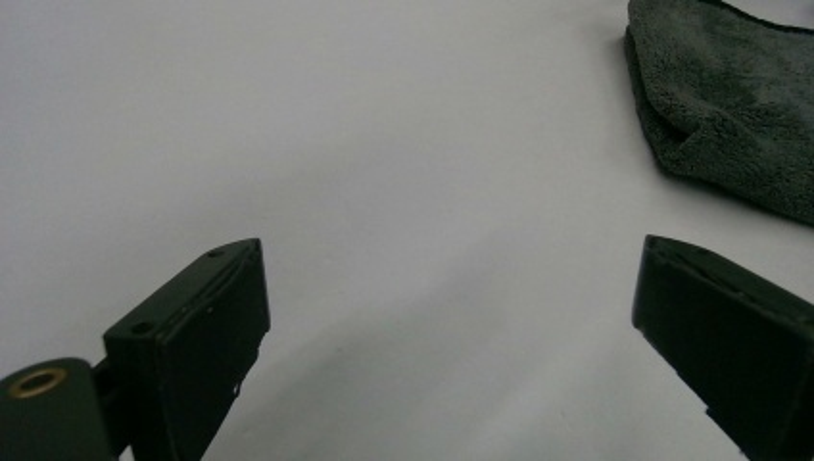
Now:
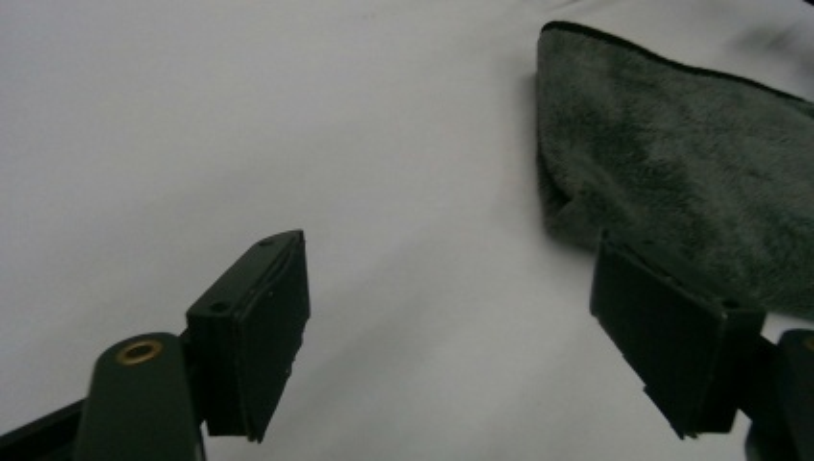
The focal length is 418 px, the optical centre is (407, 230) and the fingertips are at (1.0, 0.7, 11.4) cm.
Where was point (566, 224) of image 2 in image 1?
[690, 155]
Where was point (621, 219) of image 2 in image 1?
[751, 145]
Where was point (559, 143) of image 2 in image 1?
[668, 87]
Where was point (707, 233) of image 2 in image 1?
out of view
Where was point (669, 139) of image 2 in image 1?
[774, 85]
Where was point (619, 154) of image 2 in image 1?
[726, 99]
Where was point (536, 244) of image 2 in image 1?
[651, 185]
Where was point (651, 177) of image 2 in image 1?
[764, 117]
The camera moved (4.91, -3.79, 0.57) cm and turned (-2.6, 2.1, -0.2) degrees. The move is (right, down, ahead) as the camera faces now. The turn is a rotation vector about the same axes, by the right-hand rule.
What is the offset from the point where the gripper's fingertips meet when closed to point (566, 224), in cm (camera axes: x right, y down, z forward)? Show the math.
Same point in image 1: (690, 155)
Lens distortion: small
Without the rotation = (690, 155) rotated by (2.6, -2.1, 0.2) degrees = (671, 138)
Shift in x = 671 - 566 = 105 px
Pixels from centre = 671 - 407 = 264 px
Depth = (focal length * move right - pixels from centre * move ahead) / shift = (418 * 4.91 - 264 * 0.57) / 105 = (2052.38 - 150.48) / 105 = 1901.9 / 105 = 18.1 cm
Right of the camera = (x - centre x) * depth / focal length = (566 - 407) * 18.1 / 418 = 6.9 cm
Down from the camera = (y - centre y) * depth / focal length = (224 - 230) * 18.1 / 418 = -0.3 cm
From the fingertips = (right, down, depth) - fingertips = (6.9, -0.3, 18.1) - (1.0, 0.7, 11.4) = (5.9, -1.0, 6.7) cm
Would closing now pinch that exact spot? no
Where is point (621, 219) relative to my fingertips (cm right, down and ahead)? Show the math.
Same point in image 1: (751, 145)
Lens distortion: small
Without the rotation = (751, 145) rotated by (2.6, -2.1, 0.2) degrees = (730, 129)
Shift in x = 730 - 621 = 109 px
Pixels from centre = 730 - 407 = 323 px
Depth = (focal length * move right - pixels from centre * move ahead) / shift = (418 * 4.91 - 323 * 0.57) / 109 = (2052.38 - 184.11) / 109 = 1868.27 / 109 = 17.1 cm
Right of the camera = (x - centre x) * depth / focal length = (621 - 407) * 17.1 / 418 = 8.8 cm
Down from the camera = (y - centre y) * depth / focal length = (219 - 230) * 17.1 / 418 = -0.5 cm
From the fingertips = (right, down, depth) - fingertips = (8.8, -0.5, 17.1) - (1.0, 0.7, 11.4) = (7.8, -1.2, 5.7) cm
Would closing now pinch that exact spot? no
